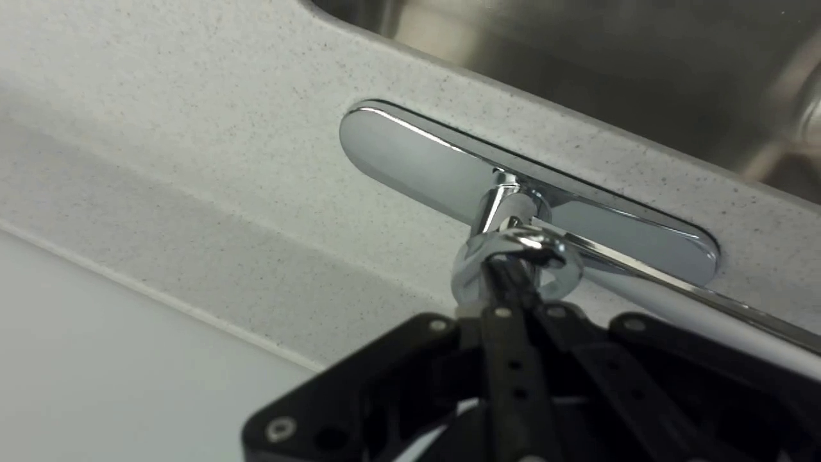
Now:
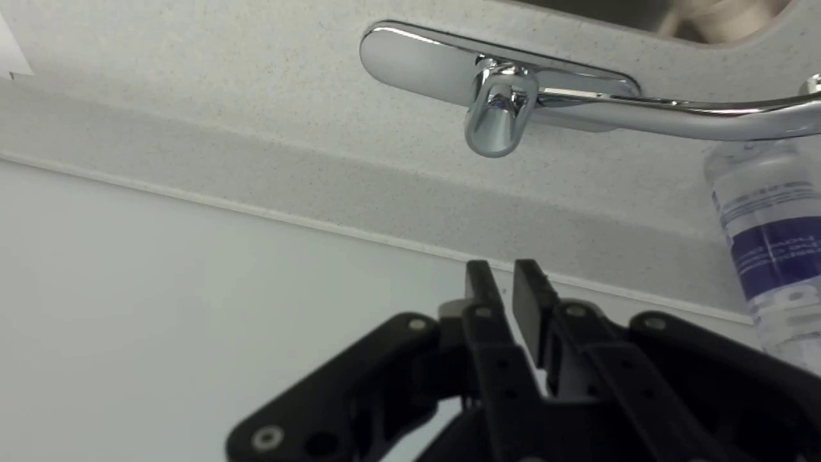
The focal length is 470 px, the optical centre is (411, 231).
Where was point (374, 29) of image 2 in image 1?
[361, 108]
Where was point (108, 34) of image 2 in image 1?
[52, 59]
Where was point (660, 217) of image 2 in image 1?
hidden
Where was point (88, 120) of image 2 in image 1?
[21, 152]
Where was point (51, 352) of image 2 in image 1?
out of view
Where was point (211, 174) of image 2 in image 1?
[140, 245]
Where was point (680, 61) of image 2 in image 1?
[790, 226]
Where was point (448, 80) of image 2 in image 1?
[450, 188]
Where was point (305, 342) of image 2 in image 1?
out of view
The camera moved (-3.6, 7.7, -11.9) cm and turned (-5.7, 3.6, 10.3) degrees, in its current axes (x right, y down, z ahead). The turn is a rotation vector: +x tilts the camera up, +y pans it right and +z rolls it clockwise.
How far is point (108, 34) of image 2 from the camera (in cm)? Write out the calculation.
In image 1: (52, 59)
Lens distortion: small
Without the rotation = (52, 59) rotated by (5.7, -3.6, -10.3) degrees = (-44, 70)
Shift in x = -44 - 108 = -152 px
Pixels from centre = -44 - 411 = -455 px
Depth = (focal length × move right - pixels from centre × move ahead) / shift = (470 × (-3.6) - (-455) × (-11.9)) / (-152) = (-1692 - 5414.5) / (-152) = -7106.5 / (-152) = 46.8 cm
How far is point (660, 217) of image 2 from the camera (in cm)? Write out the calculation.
In image 1: hidden, so can't triangulate
Estimated depth ≈ 53.0 cm
